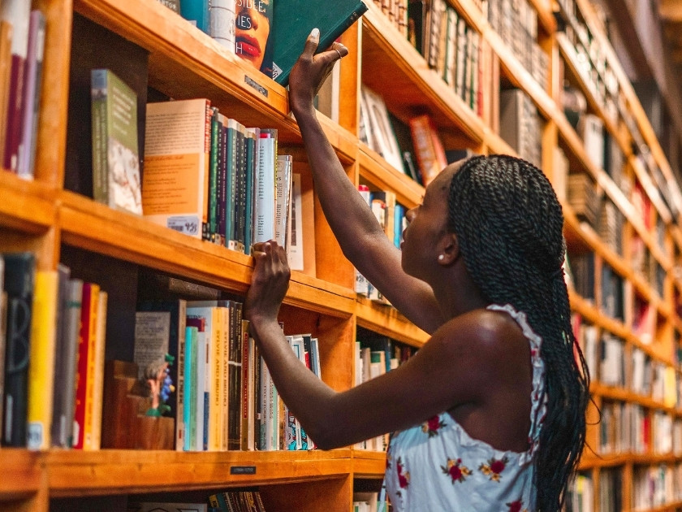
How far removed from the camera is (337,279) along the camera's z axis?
8.15 ft

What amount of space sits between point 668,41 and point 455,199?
6012mm

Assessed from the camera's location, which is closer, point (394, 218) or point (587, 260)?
point (394, 218)

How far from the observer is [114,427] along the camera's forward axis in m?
1.68

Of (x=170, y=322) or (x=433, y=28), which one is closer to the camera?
(x=170, y=322)

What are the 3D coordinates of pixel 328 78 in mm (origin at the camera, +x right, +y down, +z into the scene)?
(-31, -437, 2478)

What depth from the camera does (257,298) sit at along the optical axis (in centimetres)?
202

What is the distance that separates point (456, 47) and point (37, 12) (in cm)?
203

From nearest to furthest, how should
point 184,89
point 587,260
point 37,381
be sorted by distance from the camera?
point 37,381, point 184,89, point 587,260

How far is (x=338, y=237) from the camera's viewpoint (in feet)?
7.42

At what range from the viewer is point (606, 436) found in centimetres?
530

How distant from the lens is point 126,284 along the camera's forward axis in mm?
1903

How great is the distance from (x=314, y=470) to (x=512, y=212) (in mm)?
887

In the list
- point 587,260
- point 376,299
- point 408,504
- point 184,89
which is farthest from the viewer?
point 587,260

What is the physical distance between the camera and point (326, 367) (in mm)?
2486

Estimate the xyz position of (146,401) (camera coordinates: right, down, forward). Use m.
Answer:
(-0.34, 0.25, 1.75)

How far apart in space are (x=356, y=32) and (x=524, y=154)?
149cm

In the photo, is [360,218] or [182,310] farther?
[360,218]

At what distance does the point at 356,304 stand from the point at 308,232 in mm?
229

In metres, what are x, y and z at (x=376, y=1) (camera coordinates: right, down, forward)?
(0.10, -0.69, 2.74)

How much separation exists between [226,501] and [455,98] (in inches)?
61.2

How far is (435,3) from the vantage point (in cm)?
309

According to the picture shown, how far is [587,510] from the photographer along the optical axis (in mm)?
4861
